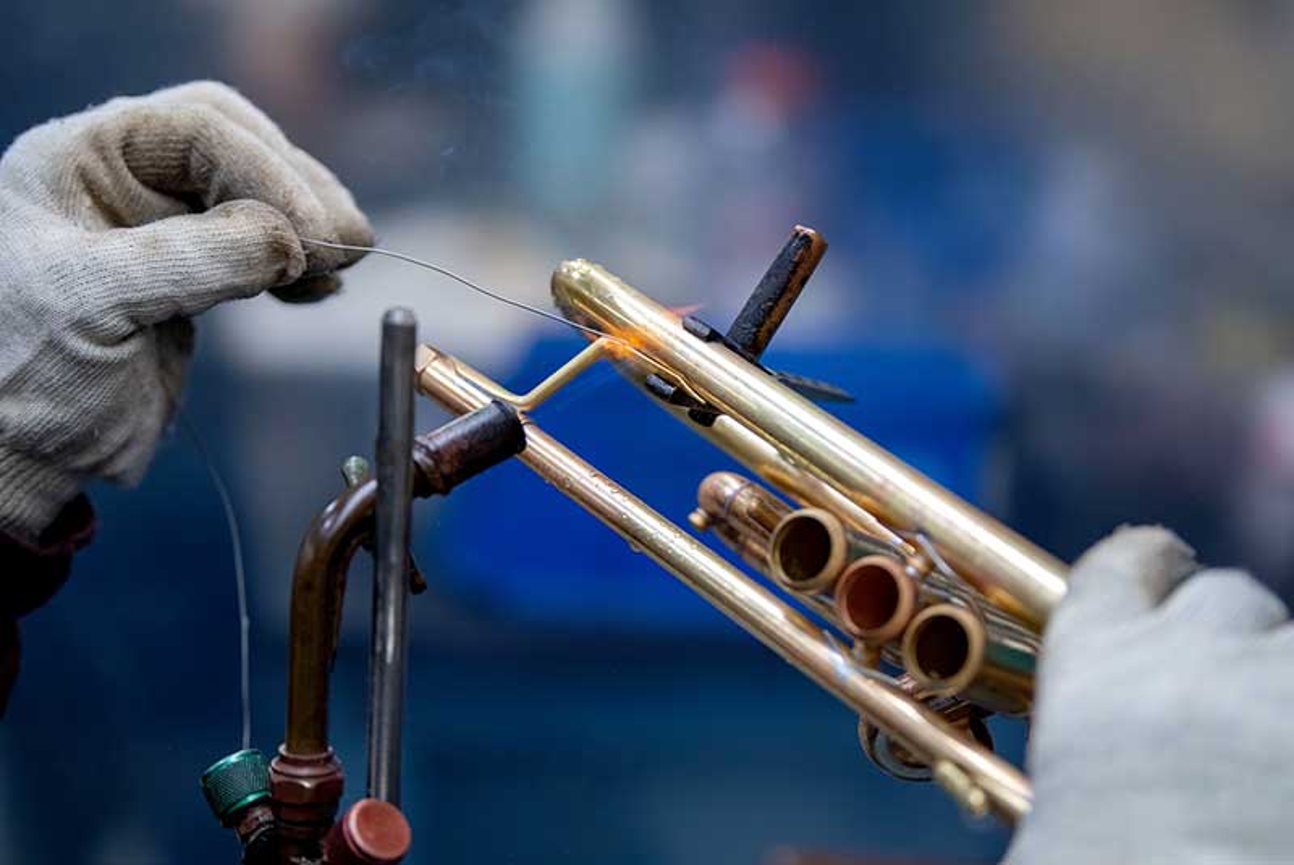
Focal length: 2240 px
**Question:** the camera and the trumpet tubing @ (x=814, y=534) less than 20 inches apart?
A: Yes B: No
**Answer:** B: No

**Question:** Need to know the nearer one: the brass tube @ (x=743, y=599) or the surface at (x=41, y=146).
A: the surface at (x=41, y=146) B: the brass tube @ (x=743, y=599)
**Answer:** B: the brass tube @ (x=743, y=599)

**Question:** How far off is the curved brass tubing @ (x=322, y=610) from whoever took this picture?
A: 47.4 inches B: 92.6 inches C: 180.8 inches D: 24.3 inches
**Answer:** D: 24.3 inches

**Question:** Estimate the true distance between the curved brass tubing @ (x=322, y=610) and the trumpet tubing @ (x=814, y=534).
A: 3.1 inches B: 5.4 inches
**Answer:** B: 5.4 inches

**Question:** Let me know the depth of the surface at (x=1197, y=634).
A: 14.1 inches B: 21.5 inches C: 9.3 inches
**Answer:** B: 21.5 inches

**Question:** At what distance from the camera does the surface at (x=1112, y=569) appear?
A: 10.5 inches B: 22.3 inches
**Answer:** B: 22.3 inches

